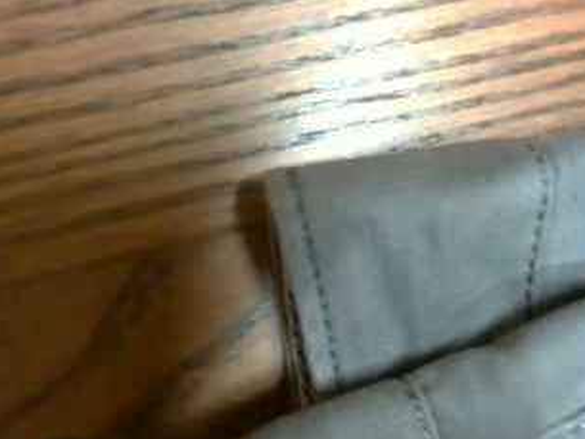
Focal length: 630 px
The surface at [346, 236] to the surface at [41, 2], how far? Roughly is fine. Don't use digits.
Six centimetres.
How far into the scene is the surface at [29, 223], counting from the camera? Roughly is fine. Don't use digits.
Ten centimetres.
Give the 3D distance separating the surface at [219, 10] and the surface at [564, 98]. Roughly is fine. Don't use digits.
Six centimetres.
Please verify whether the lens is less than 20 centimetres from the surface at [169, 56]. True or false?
True.
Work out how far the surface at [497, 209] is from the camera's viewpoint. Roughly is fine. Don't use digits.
Nine centimetres.
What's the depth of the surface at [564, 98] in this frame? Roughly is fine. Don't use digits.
Eleven centimetres.
